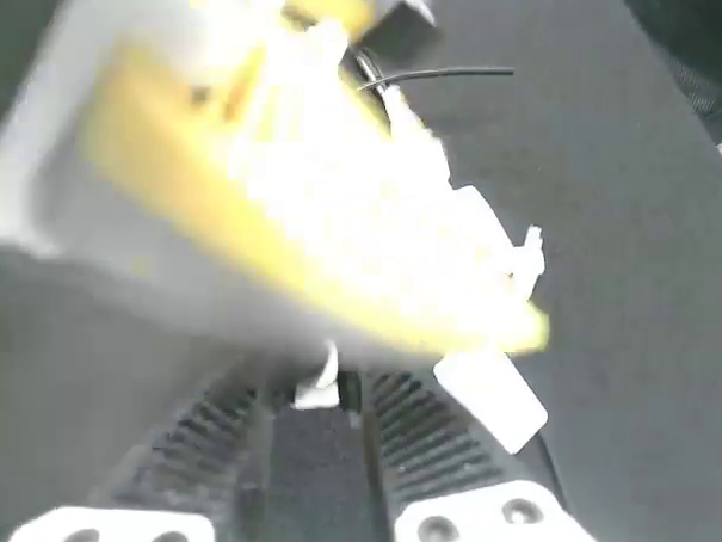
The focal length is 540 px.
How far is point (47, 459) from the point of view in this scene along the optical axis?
0.631 feet

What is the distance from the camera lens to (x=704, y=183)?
0.395 metres

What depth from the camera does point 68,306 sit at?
8.35 inches

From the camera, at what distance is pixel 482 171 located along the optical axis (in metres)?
0.318

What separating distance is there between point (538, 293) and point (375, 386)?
21.6 cm

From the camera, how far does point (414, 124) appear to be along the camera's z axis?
1.017 ft

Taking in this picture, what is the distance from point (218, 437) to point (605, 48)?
422mm

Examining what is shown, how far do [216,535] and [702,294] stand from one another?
36.8cm

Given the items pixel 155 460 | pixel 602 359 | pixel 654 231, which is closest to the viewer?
pixel 155 460

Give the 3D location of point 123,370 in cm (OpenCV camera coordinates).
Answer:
(-9.3, 3.9, 21.1)

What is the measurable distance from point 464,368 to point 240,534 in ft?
0.608

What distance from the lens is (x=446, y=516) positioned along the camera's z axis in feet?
0.250

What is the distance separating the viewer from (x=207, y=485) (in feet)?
0.270

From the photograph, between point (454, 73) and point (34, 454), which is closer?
point (34, 454)

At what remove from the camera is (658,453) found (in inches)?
11.63

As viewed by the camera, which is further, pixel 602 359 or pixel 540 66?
pixel 540 66

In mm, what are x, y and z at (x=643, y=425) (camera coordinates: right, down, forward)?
(153, 84, 298)

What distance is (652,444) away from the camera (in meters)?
0.296

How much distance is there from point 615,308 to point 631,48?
224 millimetres

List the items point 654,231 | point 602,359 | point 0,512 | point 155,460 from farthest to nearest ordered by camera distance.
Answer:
point 654,231 → point 602,359 → point 0,512 → point 155,460

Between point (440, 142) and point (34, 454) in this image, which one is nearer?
point (34, 454)

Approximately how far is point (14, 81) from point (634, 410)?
0.341 meters

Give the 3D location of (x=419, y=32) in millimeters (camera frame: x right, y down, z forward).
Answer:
(36, -148, 338)
